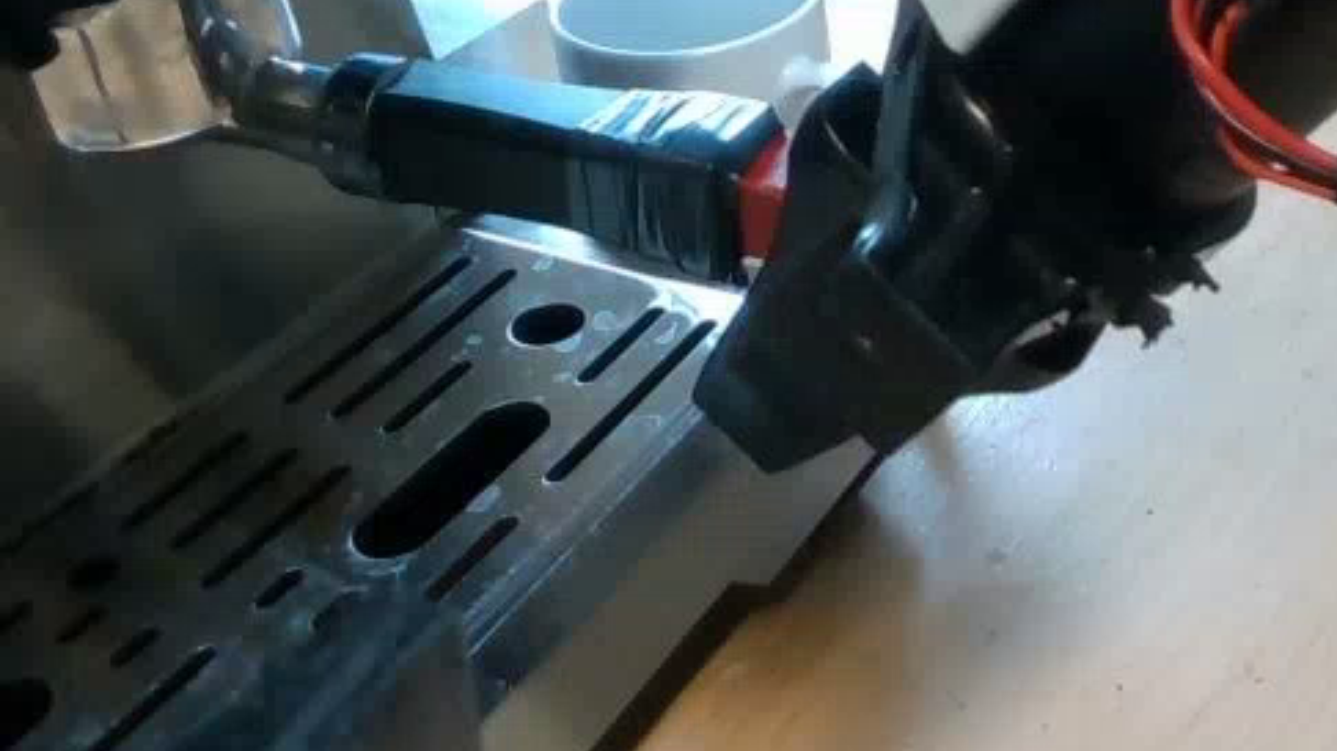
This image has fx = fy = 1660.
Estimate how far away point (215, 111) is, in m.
0.31
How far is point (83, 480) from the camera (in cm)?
38.0
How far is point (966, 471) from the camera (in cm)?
44.8
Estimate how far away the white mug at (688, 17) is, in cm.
49.5
